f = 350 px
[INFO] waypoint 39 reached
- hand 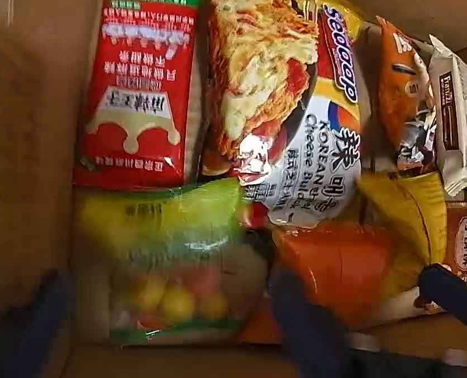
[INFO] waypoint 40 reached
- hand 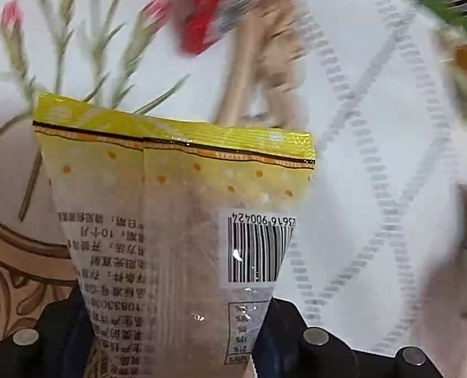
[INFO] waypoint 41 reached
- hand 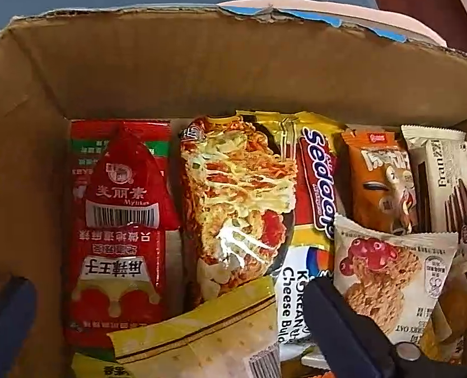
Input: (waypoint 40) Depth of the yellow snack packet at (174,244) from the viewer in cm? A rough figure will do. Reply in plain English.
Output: I'd estimate 8 centimetres.
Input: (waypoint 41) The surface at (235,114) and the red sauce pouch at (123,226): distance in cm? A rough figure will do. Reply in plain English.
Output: Around 9 centimetres, point to point.
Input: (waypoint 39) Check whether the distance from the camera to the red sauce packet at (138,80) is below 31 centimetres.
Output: Yes
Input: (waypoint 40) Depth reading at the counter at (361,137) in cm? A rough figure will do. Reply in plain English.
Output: I'd say 15 centimetres.
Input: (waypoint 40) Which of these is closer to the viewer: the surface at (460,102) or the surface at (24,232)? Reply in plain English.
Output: The surface at (24,232), I think.
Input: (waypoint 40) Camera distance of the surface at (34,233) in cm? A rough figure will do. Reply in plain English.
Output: Approximately 12 centimetres.
